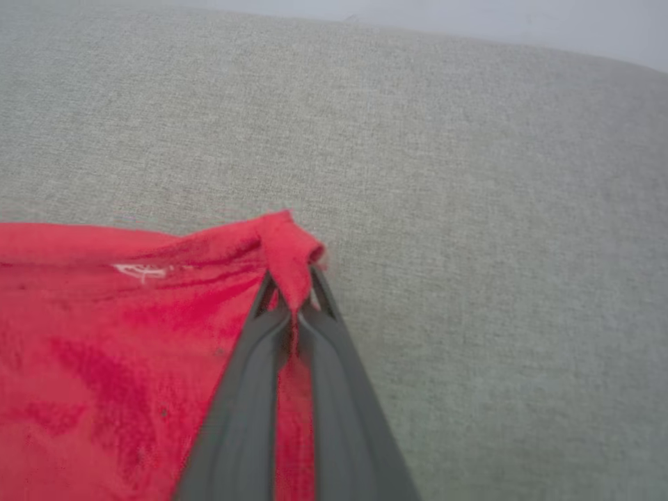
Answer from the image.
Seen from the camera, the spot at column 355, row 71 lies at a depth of 244 mm.
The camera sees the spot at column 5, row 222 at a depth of 163 mm.
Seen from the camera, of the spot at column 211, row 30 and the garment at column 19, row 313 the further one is the spot at column 211, row 30.
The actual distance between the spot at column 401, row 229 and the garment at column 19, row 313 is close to 196 mm.
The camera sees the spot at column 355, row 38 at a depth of 266 mm.
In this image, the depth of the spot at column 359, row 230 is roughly 182 mm.
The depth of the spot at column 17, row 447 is 126 mm.
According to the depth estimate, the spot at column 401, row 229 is 185 mm from the camera.
